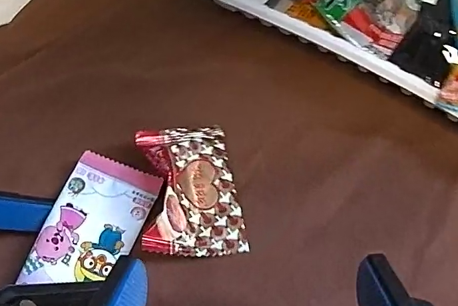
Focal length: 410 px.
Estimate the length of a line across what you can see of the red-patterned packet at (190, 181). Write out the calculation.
Physical size ≈ 6.1 cm
Edges: (188, 128), (195, 256)
Apparent size = √((195 − 188)² + (256 − 128)²) = 128 px
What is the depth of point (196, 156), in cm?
18.8
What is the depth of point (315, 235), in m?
0.182
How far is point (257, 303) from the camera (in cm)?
16.7
